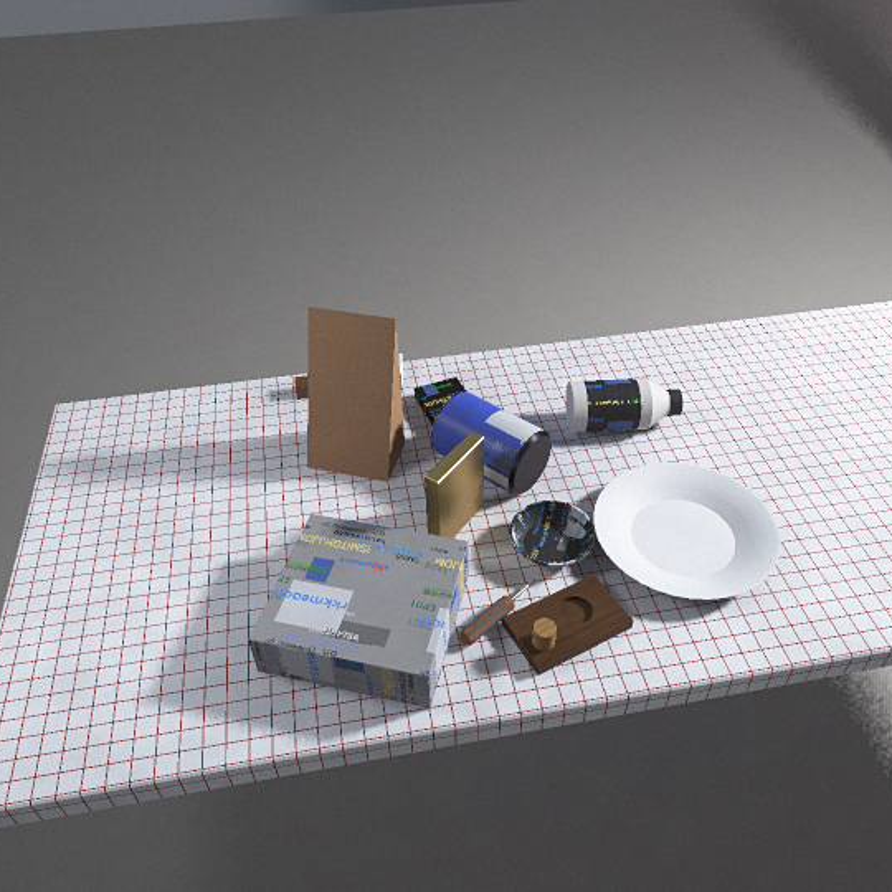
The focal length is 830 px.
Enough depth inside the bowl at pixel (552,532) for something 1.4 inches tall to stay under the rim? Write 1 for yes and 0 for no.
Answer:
0
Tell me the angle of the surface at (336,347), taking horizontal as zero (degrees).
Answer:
70
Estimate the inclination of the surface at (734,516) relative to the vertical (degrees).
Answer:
66
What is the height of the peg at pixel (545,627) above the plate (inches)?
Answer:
0.8
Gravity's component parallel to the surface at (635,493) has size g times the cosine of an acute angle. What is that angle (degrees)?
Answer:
65
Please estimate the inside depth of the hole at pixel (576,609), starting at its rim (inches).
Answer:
0.2
